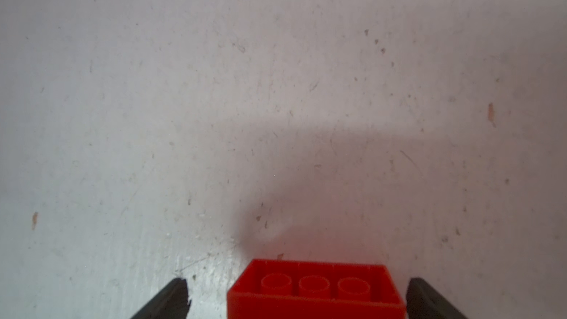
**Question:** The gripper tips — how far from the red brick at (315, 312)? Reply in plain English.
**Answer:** That's about 12 mm.

